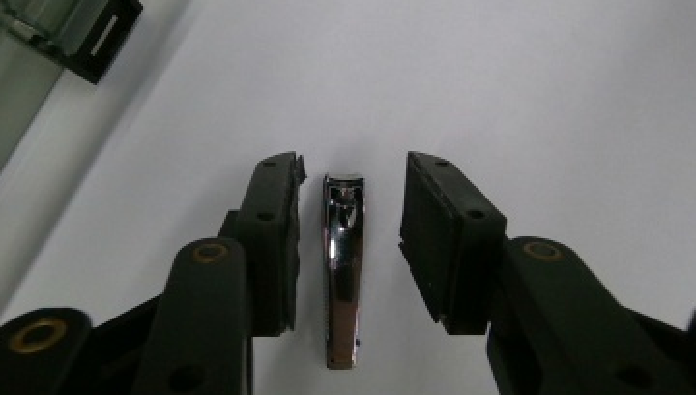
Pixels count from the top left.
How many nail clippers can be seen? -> Just one
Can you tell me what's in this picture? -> A black robotic gripper is open around a silver nail clipper on a plain white surface, with part of a clear and black object in the top left corner.
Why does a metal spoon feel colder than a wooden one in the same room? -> Metal conducts heat away from your hand faster than wood does.
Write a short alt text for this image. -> A shiny metal nail clipper lies on a white surface between two black gripper fingers.
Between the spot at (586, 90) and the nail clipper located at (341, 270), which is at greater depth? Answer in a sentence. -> Seen from the camera, of the spot at (586, 90) and the nail clipper located at (341, 270) the further one is the spot at (586, 90).
